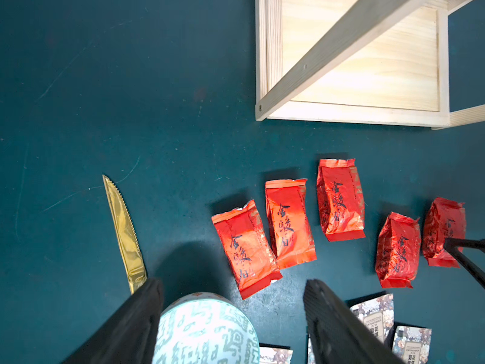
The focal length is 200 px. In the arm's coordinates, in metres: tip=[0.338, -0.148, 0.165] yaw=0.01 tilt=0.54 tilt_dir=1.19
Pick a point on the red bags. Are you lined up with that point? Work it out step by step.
Red bags: pixel (245, 249)
Where the gripper would land: (205, 224)
Gap right in the image ≈ 0.043 m
Gap up in the image ≈ -0.023 m
Image right, in the arm's axes = (cos(yaw), sin(yaw)) = (cos(0.01), sin(0.01)) = (1.000, 0.010)
Image up, in the arm's axes = (-sin(yaw), cos(yaw)) = (-0.010, 1.000)
Move = gap right * image right + gap up * image up = 0.043 * (1.000, 0.010) + (-0.023) * (-0.010, 1.000) = (0.043, -0.023) m
Target = tip + move = (0.338, -0.148) + (0.043, -0.023) = (0.381, -0.171) m
Length of the move = sqrt(0.043^2 + (-0.023)^2) = 0.049 m
Lined up (within 0.02 m)? 0.049 >= 0.02, so no
